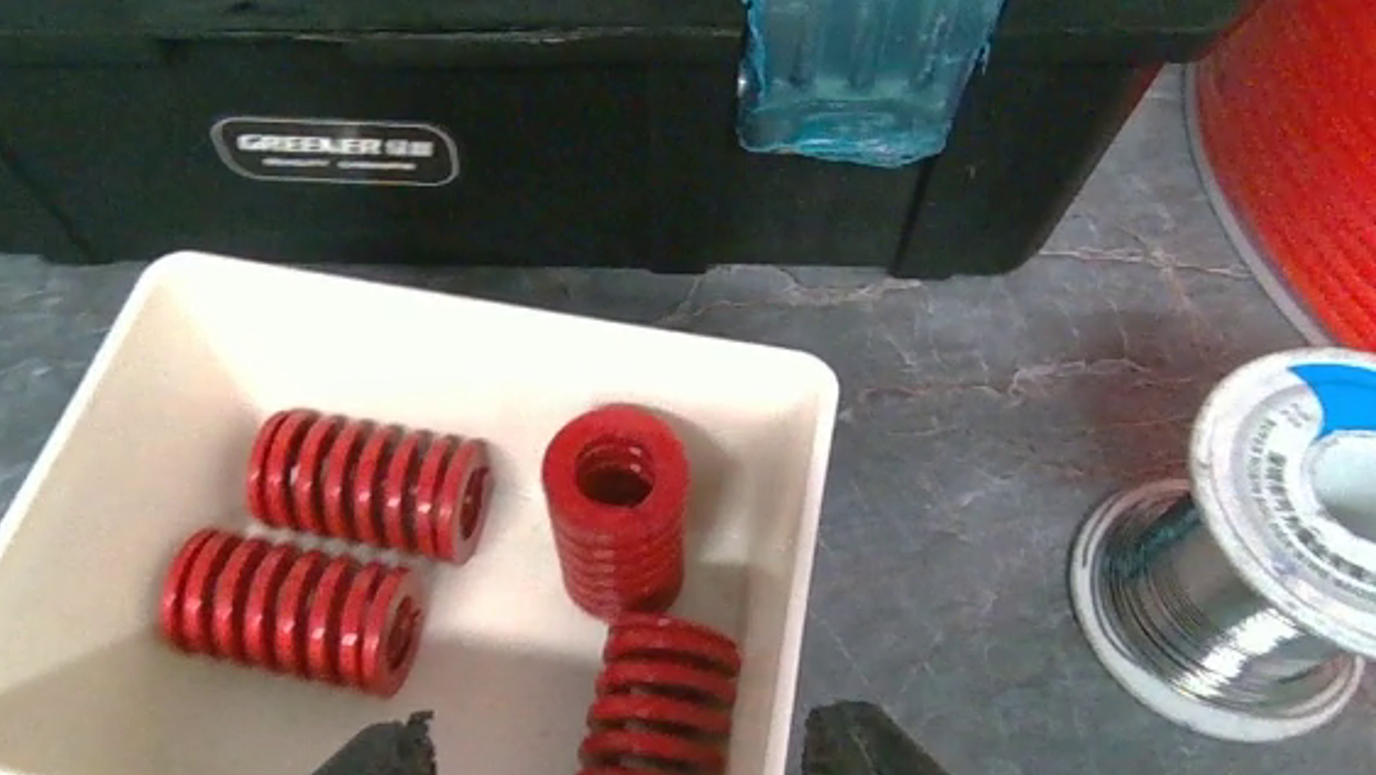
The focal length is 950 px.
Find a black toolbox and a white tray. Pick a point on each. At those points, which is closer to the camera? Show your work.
Black toolbox: at (123, 55), depth ≈ 20.4 cm
White tray: at (47, 702), depth ≈ 17.9 cm
Compare the depths: 17.9 < 20.4
Closer: white tray
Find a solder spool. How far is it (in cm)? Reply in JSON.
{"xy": [1225, 580], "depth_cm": 18.4}
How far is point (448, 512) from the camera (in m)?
0.21
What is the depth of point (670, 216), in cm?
25.2
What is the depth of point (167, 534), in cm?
20.8
